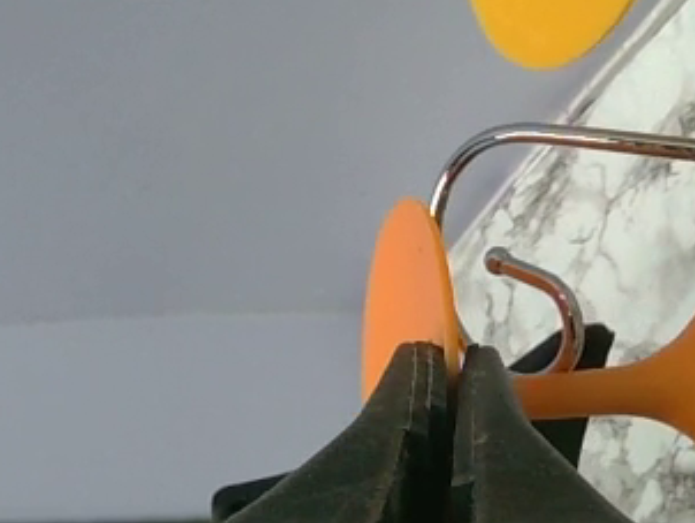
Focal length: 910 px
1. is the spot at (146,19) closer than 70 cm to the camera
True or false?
True
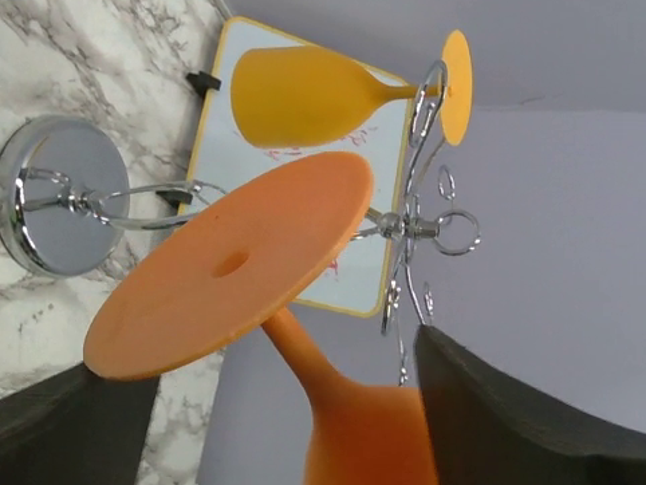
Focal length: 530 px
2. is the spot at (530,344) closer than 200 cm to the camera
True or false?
True
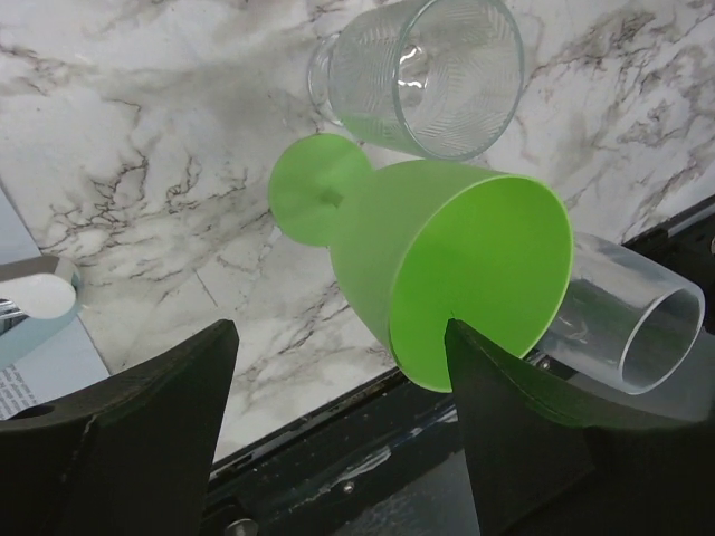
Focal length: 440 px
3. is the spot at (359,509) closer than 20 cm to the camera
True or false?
False
